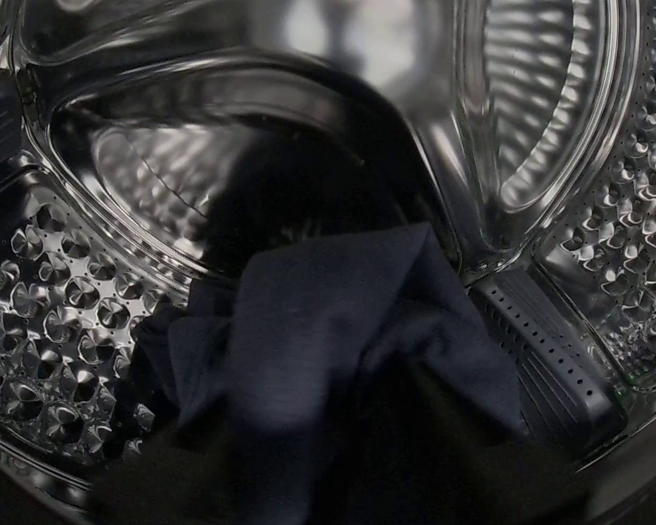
What is the distance between the camera and point (492, 177) in inches?
Answer: 7.6 inches
Give me the range from the camera to point (473, 248). Report lengths in inches.
Answer: 9.1 inches
how far is it point (177, 35) to point (264, 0)
Report lengths in inches.
Answer: 2.2 inches
Is it more than 4 inches from the camera to point (109, 104)? Write 1 for yes and 0 for no.
Answer: 1
Which is farther away in this picture, point (456, 220) or point (264, 0)?
Answer: point (456, 220)
What distance is point (513, 210) from the camera at in inches?
Answer: 8.6 inches
